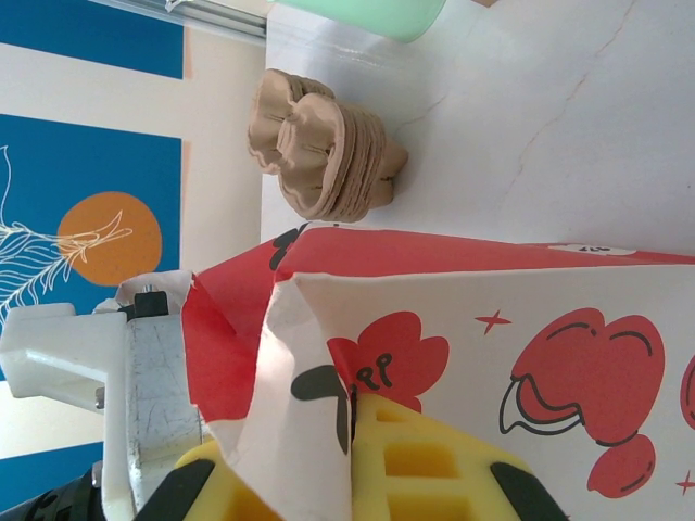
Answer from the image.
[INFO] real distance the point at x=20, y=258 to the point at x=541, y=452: 0.78 metres
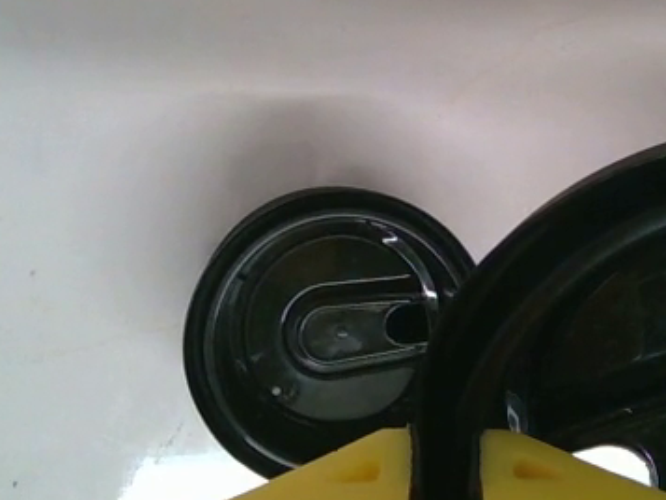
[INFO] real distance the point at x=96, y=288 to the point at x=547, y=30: 0.19 metres
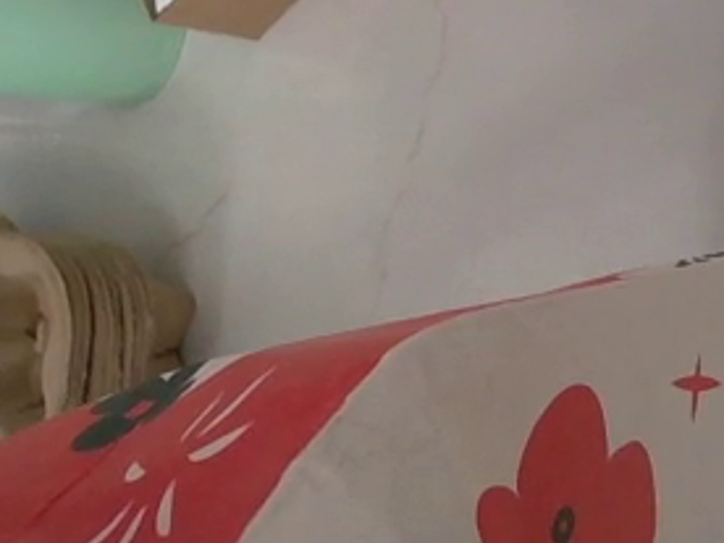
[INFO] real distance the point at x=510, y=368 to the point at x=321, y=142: 0.38 metres
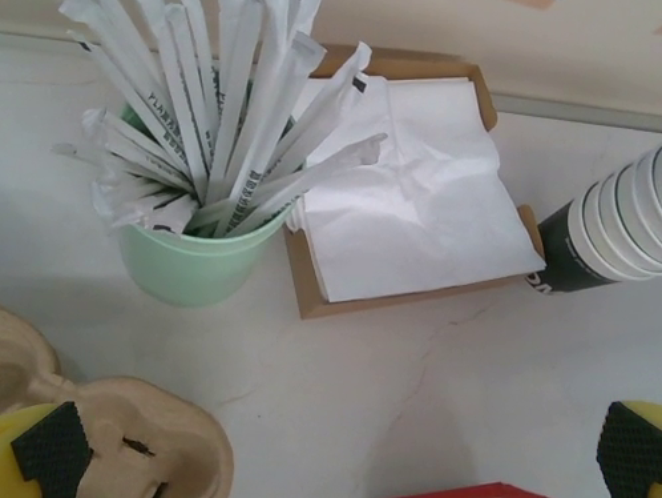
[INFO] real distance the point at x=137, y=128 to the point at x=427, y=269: 0.24 metres
